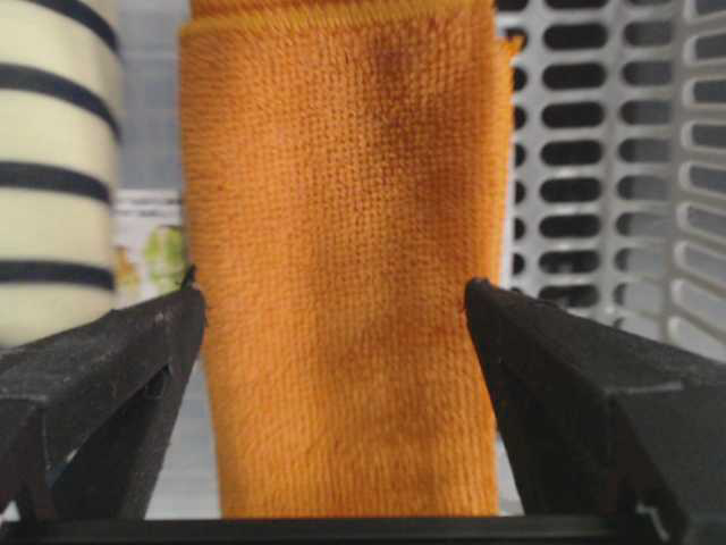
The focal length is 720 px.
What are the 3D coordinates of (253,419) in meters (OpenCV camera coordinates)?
(-0.023, 0.037, 0.174)

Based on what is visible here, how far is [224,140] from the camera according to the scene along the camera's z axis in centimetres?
16.4

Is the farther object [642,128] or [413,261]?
[642,128]

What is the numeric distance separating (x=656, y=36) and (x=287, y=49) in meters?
0.15

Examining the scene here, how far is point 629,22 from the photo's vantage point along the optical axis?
241 millimetres

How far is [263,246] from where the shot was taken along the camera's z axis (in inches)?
6.65

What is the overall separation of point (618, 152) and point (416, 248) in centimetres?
12.4

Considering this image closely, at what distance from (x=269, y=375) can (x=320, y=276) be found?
27 mm

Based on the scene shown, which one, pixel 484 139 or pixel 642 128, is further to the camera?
pixel 642 128

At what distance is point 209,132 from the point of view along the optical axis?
164 millimetres

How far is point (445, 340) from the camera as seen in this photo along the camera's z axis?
0.17m

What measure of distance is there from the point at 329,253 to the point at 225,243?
0.080 feet

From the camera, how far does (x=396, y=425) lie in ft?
0.56

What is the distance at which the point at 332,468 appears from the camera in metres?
0.17

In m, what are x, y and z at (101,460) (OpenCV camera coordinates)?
(-0.044, 0.034, 0.129)

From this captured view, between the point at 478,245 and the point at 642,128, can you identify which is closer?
the point at 478,245

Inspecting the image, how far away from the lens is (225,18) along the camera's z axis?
0.16 metres

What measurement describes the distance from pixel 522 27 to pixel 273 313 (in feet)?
0.45

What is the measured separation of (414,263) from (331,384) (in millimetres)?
36

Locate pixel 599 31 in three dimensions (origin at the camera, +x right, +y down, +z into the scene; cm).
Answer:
(8.4, -8.0, 24.3)

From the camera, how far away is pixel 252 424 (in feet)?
0.57
